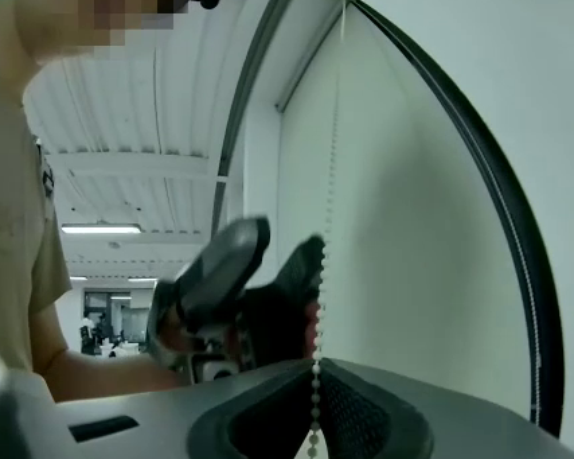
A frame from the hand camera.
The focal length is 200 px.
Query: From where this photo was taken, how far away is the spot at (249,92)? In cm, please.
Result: 133.2 cm.
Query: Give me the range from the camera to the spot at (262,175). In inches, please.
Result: 39.4 in.
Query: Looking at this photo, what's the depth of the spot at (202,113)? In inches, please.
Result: 63.1 in.
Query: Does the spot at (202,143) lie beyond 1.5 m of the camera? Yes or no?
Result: Yes.
